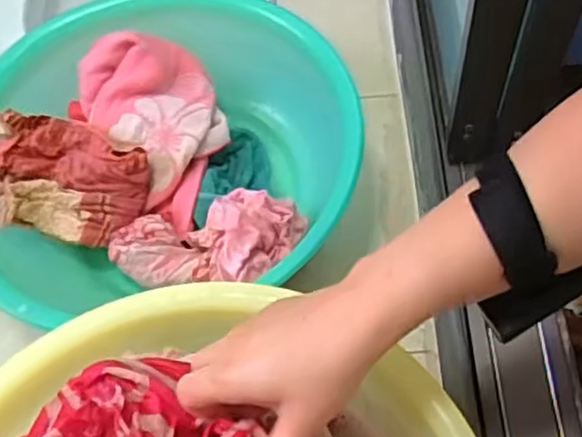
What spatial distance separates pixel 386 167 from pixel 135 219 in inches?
10.37

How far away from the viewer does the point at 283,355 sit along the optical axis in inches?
14.06

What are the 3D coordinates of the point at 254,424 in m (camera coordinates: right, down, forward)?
(-0.021, 0.122, 0.401)

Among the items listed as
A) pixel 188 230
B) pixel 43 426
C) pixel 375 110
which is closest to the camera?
pixel 43 426

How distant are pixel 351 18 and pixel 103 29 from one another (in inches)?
11.18

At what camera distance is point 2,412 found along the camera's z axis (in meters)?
0.472

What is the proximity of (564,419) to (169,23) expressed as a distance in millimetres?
550

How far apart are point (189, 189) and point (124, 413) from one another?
12.24 inches

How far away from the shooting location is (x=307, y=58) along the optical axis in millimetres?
667

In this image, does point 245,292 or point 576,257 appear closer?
point 576,257

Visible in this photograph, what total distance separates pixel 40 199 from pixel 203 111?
0.572 feet

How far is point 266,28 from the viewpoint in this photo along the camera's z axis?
0.682m

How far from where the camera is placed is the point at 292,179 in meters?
0.733

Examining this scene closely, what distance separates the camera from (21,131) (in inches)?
25.71

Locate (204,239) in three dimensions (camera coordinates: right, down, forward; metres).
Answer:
(-0.079, 0.019, 0.630)

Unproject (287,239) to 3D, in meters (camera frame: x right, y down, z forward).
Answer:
(-0.002, 0.019, 0.605)

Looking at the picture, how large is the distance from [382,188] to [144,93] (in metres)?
0.267

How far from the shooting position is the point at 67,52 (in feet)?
2.327

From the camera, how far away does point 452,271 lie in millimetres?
333

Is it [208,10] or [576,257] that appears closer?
[576,257]

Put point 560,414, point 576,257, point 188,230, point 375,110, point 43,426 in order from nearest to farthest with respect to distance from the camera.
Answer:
1. point 576,257
2. point 43,426
3. point 560,414
4. point 188,230
5. point 375,110

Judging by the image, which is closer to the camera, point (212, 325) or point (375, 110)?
point (212, 325)

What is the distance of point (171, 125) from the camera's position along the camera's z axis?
2.215 feet
